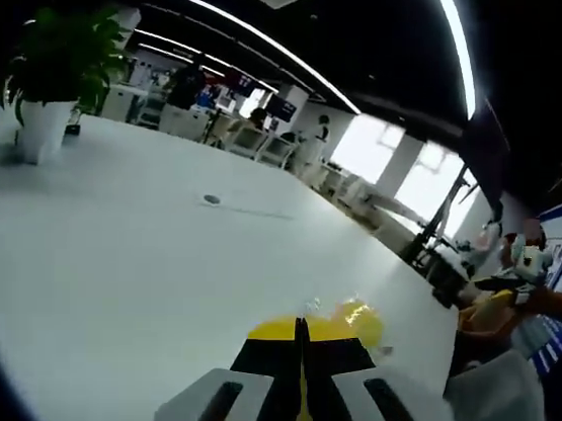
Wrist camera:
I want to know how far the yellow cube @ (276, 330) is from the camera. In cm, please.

roughly 8.5 cm

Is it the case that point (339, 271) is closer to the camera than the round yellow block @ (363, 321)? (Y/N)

N

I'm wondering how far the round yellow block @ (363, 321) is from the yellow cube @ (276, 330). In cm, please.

roughly 22.6 cm

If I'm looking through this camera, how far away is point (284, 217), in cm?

roughly 59.6 cm

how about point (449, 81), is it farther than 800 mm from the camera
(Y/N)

Y

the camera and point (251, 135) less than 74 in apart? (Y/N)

N

